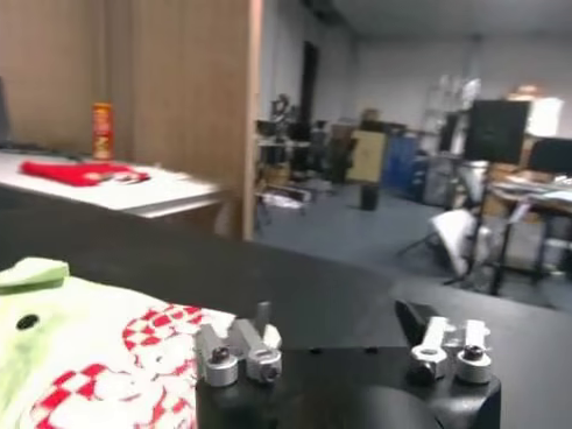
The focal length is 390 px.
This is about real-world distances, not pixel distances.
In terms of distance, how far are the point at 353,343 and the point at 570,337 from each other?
0.23m

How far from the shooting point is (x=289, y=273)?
49.0cm

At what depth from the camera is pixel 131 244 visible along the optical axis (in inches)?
22.02

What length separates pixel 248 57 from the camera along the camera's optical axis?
1490 mm

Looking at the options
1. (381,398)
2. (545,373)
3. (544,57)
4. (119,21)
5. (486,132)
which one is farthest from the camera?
(544,57)

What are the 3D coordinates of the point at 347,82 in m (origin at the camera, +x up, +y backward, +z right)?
(2.849, -8.243, 1.343)

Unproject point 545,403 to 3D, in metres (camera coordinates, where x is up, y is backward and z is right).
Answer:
(-0.145, -0.273, 0.198)

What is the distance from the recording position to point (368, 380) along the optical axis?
14.4 cm

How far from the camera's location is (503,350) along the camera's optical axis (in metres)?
0.34

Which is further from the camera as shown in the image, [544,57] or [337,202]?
[544,57]

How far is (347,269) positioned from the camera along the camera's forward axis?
512 mm

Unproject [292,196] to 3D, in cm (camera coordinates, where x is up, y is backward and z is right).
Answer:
(23.7, -510.5, 10.2)

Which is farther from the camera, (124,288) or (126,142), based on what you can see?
(126,142)

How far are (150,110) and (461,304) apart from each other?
59.43 inches

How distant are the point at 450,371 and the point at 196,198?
0.94 meters

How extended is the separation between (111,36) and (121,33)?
2.17 inches

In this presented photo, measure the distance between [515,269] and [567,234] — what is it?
1.853 feet

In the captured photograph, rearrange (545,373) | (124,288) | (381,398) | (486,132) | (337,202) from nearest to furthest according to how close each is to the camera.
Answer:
(381,398)
(545,373)
(124,288)
(486,132)
(337,202)

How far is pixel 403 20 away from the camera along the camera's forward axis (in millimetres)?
6408

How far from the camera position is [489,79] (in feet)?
22.70

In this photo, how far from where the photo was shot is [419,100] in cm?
761.5

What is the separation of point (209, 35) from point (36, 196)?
100.0 centimetres

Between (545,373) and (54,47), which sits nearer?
(545,373)
